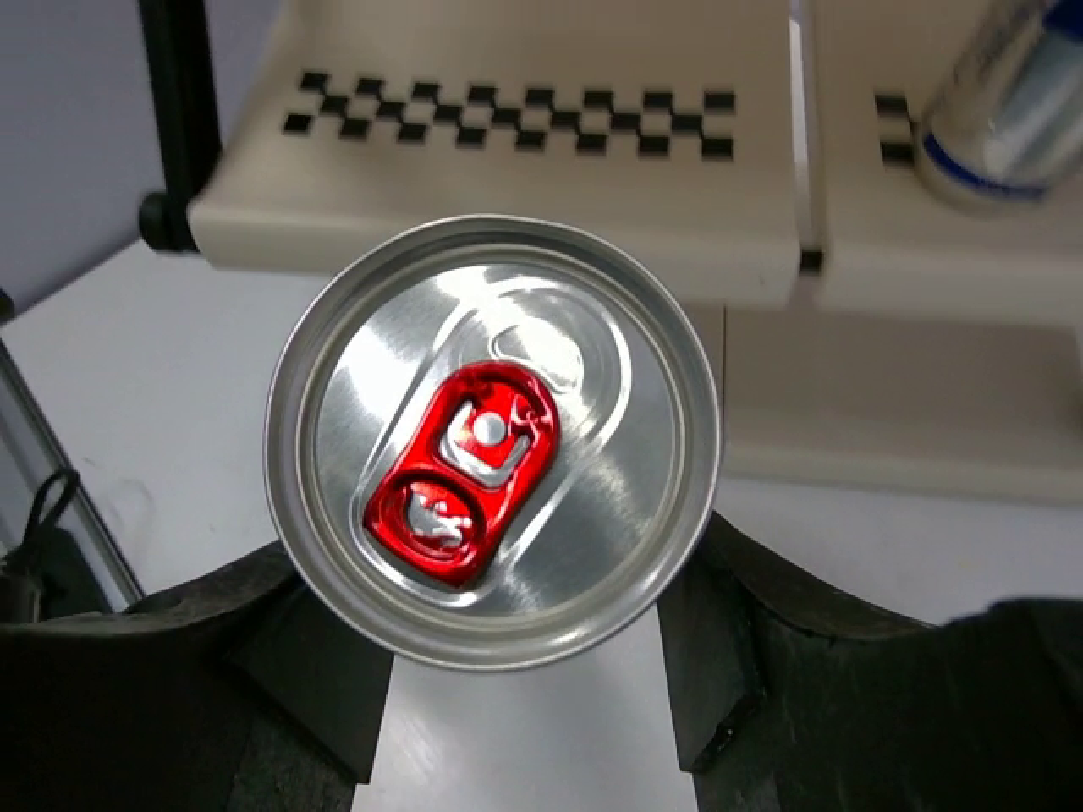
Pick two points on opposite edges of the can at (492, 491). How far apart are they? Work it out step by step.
Real span ≈ 5.3 cm
Edge pixels: (492, 217), (492, 669)
Apparent span = 669 - 217 = 452 px
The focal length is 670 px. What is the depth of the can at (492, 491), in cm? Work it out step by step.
Depth = focal length × real span / apparent span = 670 × 5.3 / 452 = 7.9 cm
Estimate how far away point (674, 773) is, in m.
0.367
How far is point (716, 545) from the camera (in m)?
0.099
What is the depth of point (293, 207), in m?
0.250
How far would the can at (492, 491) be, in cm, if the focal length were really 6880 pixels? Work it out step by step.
Depth = focal length × real span / apparent span = 6880 × 5.3 / 452 = 80.7 cm
